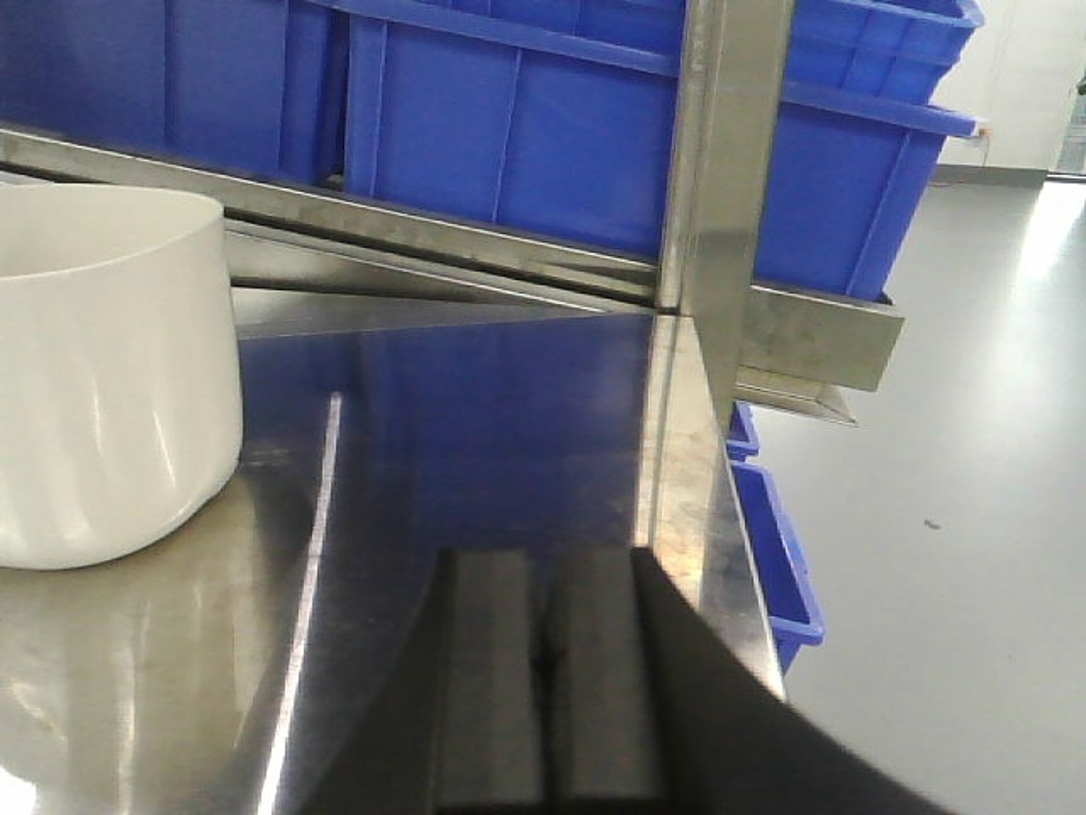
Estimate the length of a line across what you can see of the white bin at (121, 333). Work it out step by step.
Actual size ≈ 16.1 cm
Edges: (121, 187), (121, 556)
Size in pixels = 556 - 187 = 369 px
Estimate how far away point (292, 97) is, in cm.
66.6
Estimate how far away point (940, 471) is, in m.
2.044
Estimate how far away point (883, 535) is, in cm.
177.9
